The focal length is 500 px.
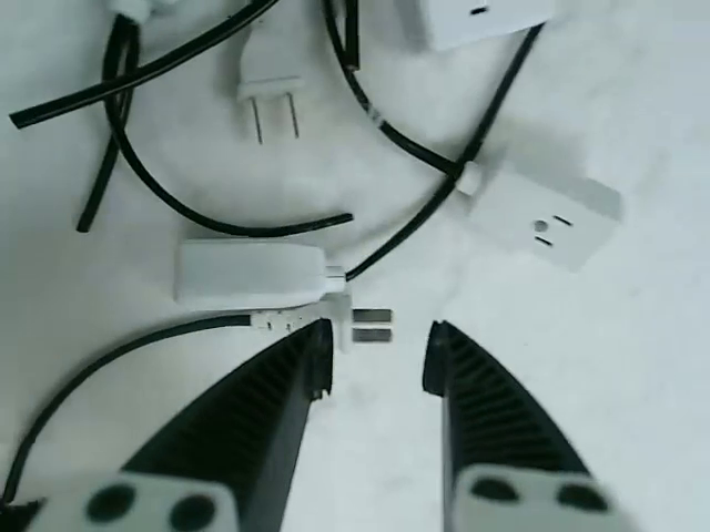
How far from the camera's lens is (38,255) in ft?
0.581

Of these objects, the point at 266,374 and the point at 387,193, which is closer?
the point at 266,374

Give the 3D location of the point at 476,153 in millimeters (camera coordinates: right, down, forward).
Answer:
(48, -40, 191)

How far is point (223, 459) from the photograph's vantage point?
83 millimetres

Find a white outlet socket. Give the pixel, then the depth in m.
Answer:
[250, 274], 0.170 m

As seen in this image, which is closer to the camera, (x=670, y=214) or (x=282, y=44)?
(x=282, y=44)

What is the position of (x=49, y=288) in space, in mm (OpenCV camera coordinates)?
(-106, 11, 180)

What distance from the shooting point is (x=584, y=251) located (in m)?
0.193

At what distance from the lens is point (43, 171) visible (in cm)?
17.3

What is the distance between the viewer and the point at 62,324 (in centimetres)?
18.3

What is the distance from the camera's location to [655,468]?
230 millimetres

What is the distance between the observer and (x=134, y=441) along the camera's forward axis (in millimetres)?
195

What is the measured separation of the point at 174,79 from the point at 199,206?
0.044 metres

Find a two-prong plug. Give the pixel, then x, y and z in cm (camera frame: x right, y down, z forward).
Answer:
[361,324], at (0.5, 2.4, 18.6)

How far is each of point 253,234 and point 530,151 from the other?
11.2 cm

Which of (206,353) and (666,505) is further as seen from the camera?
(666,505)

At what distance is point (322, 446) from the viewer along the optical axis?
20.6 centimetres

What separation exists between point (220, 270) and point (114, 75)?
0.074 m

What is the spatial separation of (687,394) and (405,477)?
132 millimetres
